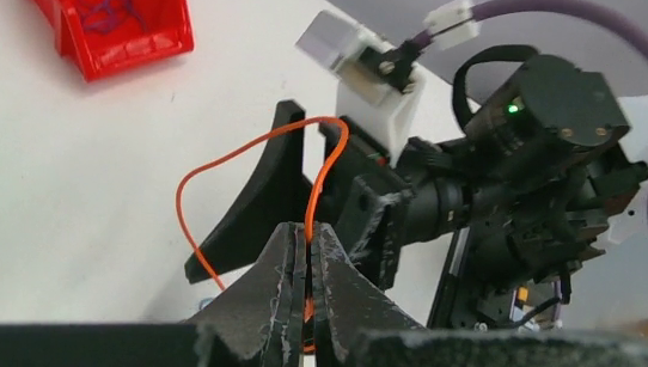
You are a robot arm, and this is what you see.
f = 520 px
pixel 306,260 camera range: 116 millimetres.
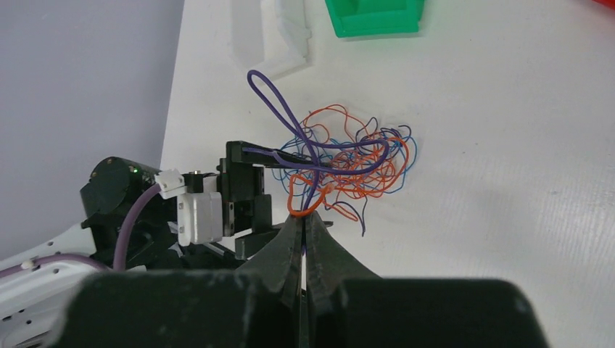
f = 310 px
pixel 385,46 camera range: 438 millimetres.
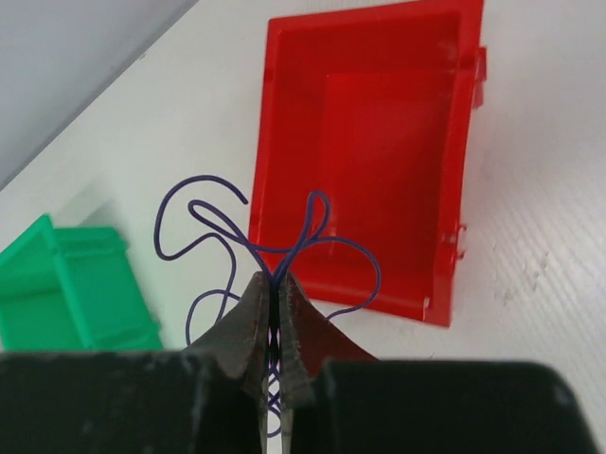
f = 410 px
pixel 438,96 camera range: 276 millimetres.
